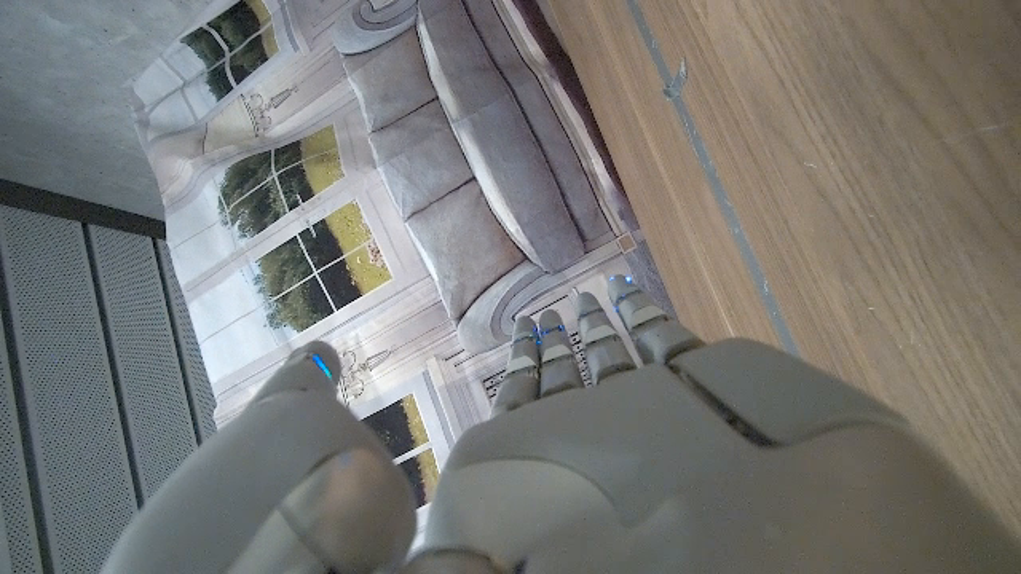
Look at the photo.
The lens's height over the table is 167 mm.
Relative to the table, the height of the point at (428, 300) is 393 mm.
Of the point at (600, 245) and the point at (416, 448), the point at (600, 245) is lower.
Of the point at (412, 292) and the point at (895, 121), the point at (412, 292) is higher.
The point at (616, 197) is 16 mm above the table.
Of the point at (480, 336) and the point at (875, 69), the point at (875, 69) is lower.
